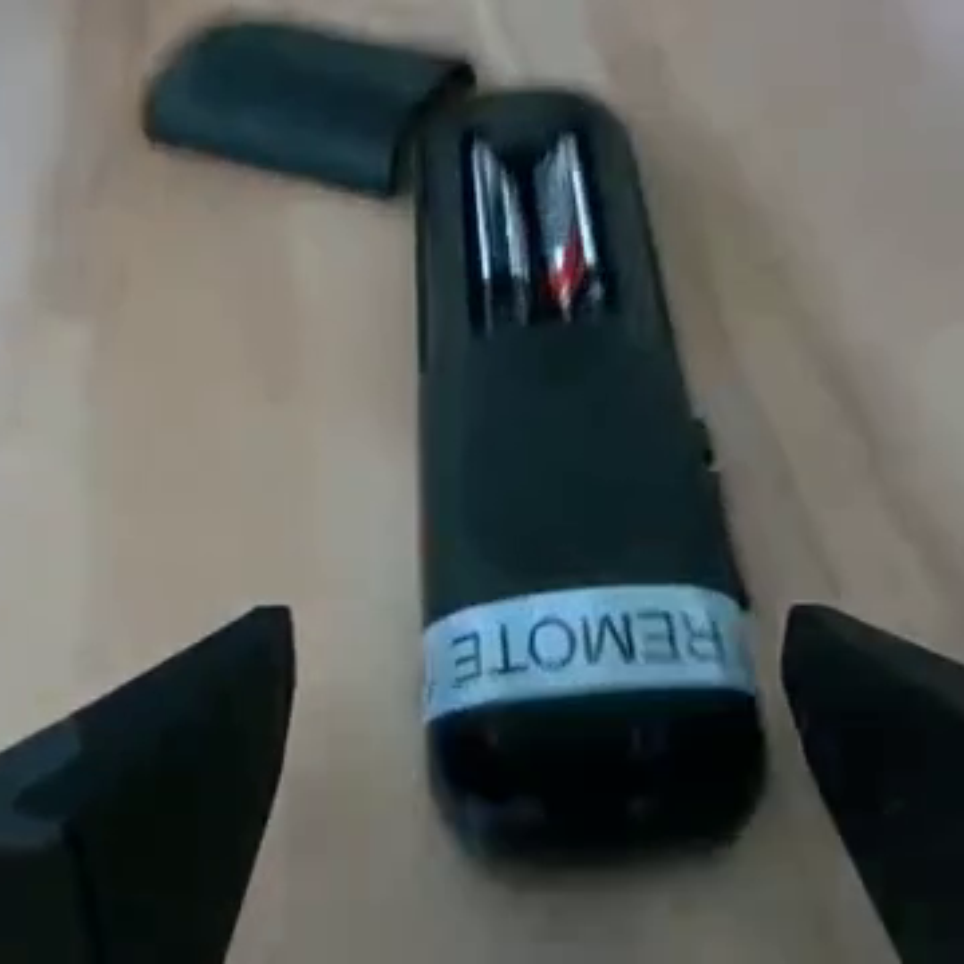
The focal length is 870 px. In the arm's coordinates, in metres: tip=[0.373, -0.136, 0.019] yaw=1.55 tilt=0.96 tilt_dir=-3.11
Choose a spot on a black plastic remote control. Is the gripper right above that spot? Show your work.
Black plastic remote control: at (582, 510)
Spot straight below the gripper: (542, 644)
Gap right in the image ~ 0.006 m
Gap up in the image ~ 0.014 m
Image right, in the arm's axes = (cos(yaw), sin(yaw)) = (cos(1.55), sin(1.55)) = (0.021, 1.000)
Image up, in the arm's axes = (-sin(yaw), cos(yaw)) = (-1.000, 0.021)
Move = gap right * image right + gap up * image up = 0.006 * (0.021, 1.000) + 0.014 * (-1.000, 0.021) = (-0.014, 0.006) m
Goal = tip + move = (0.373, -0.136) + (-0.014, 0.006) = (0.359, -0.130) m
Length of the move = sqrt((-0.014)**2 + 0.006**2) = 0.015 m
Lined up (within 0.02 m)? 0.015 < 0.02, so yes
